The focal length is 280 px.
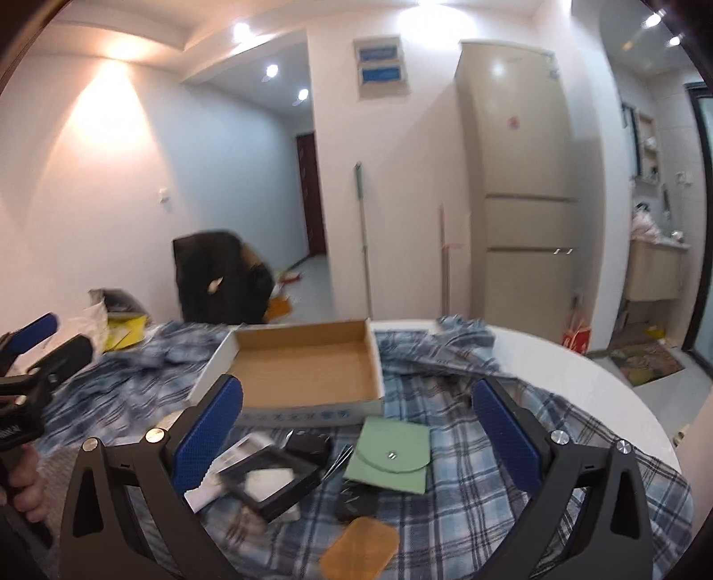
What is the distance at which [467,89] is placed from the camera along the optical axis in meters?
0.974

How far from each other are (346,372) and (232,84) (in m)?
3.186

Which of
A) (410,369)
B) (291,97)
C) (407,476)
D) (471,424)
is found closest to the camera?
(407,476)

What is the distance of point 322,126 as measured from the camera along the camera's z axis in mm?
1535

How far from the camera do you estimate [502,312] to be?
124.3 centimetres

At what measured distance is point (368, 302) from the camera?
187.8 centimetres

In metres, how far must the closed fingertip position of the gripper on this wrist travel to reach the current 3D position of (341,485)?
0.142

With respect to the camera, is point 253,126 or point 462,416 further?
point 253,126

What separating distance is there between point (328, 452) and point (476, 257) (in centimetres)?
143.1

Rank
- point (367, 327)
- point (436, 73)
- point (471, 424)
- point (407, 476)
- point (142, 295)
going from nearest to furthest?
1. point (407, 476)
2. point (471, 424)
3. point (367, 327)
4. point (436, 73)
5. point (142, 295)

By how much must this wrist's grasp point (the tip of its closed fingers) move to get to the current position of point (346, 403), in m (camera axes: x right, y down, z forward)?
(-0.011, 0.074, 0.144)

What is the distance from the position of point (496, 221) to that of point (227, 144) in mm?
2745

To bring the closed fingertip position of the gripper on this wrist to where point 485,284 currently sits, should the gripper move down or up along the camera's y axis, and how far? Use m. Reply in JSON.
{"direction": "up", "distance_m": 0.105}

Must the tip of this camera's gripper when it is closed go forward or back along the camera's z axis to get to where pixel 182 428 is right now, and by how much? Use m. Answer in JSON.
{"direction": "back", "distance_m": 0.064}

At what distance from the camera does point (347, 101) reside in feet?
4.730

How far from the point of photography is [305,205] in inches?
172.78

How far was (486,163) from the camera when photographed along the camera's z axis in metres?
1.014

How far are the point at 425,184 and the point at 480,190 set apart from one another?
44.2cm

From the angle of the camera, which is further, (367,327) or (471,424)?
(367,327)

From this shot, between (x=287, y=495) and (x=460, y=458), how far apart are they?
6.53 inches

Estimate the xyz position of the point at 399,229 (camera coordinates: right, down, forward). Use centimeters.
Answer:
(28.1, -43.1, 167.2)

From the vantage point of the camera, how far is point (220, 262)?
1.477 m

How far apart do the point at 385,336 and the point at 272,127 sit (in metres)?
4.009

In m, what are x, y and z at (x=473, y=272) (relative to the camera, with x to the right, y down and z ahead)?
(0.709, -0.155, 1.540)

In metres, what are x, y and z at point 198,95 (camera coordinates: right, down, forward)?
(-1.534, -1.979, 1.785)

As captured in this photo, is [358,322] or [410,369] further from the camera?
[358,322]

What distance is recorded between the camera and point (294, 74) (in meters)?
2.152
